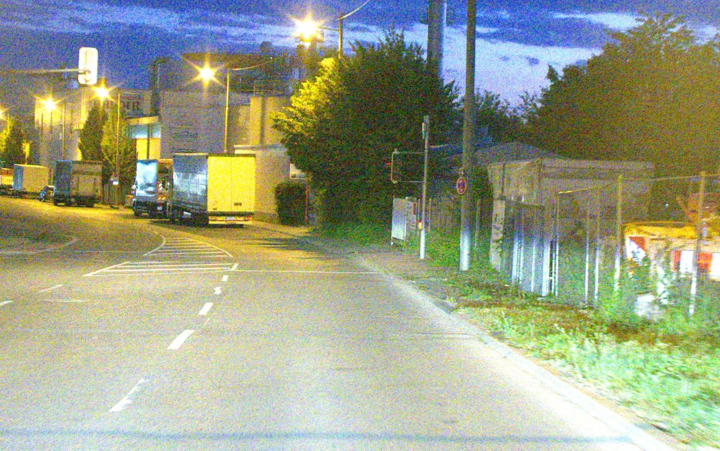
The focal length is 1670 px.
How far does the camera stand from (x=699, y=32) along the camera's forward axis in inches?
2944

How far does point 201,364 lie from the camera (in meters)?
16.7

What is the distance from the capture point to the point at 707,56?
61.8m

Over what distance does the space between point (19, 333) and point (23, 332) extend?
0.80ft

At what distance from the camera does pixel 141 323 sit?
2255 cm

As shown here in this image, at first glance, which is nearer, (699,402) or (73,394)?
(699,402)

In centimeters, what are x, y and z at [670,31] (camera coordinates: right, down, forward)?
(1362, -847, 7392)

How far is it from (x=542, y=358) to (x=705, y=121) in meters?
46.9

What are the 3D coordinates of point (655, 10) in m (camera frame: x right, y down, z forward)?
(12.90, -9.29, 73.43)

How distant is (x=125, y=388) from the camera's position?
1436cm

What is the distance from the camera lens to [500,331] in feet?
68.1

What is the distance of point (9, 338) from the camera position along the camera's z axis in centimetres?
1967

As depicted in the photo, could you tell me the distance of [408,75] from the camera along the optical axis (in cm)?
6487

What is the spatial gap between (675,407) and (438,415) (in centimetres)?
186

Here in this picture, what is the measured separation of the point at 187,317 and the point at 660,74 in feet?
153

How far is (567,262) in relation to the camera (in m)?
29.3

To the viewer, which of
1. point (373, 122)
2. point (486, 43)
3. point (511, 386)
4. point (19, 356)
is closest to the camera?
point (511, 386)

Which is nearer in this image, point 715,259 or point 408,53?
point 715,259

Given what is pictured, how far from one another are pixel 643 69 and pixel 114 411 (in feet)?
193

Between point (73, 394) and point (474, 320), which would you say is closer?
point (73, 394)

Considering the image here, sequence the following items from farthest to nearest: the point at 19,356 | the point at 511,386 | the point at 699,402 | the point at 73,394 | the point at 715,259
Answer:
the point at 715,259, the point at 19,356, the point at 511,386, the point at 73,394, the point at 699,402

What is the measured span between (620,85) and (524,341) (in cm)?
5301

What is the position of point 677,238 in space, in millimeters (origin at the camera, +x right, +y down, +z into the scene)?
(4161, 168, 21997)
